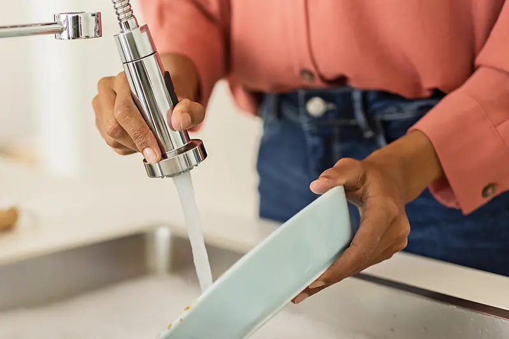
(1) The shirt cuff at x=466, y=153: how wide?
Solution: 62mm
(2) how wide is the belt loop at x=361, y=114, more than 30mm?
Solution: No
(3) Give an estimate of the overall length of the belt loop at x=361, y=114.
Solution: 54mm
